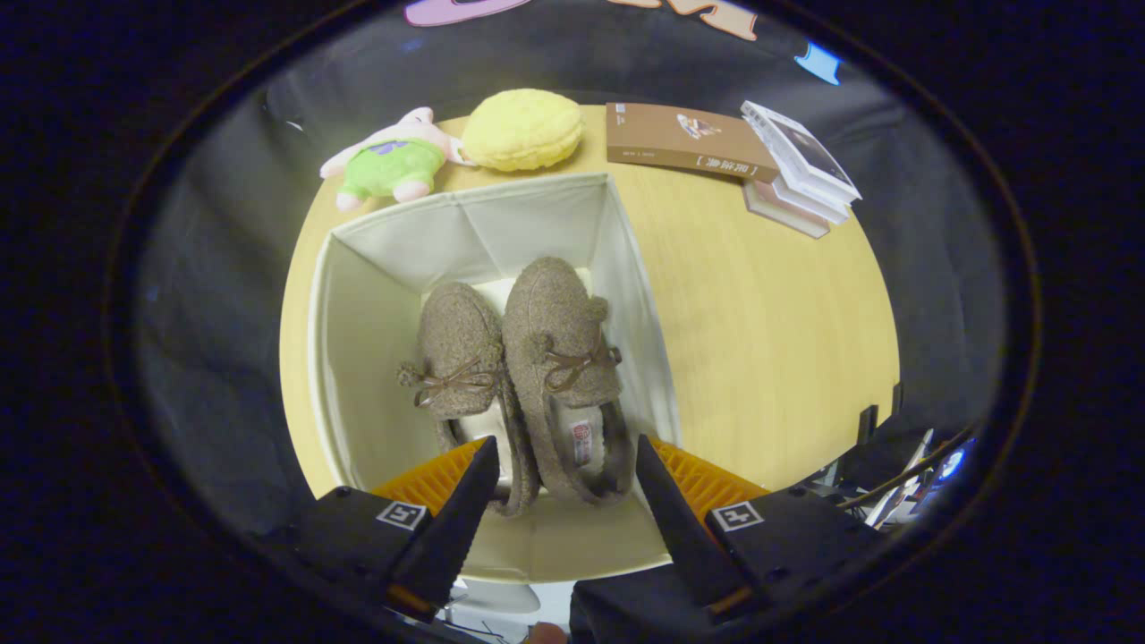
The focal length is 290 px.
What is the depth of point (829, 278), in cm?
35.3
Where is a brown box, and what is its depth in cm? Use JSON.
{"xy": [662, 135], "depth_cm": 31.9}
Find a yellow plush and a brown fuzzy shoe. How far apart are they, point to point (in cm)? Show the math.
Yellow plush: pixel (526, 122), depth ~ 25.2 cm
Brown fuzzy shoe: pixel (562, 360), depth ~ 17.7 cm
Gap in the image plane ~ 30.8 cm
Depth gap = 25.2 - 17.7 = 7.5 cm
Total distance = sqrt(gap in the image plane**2 + depth gap**2) = sqrt(30.8**2 + 7.5**2) = 31.7 cm
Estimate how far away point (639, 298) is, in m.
0.15
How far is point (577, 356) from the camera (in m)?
0.18
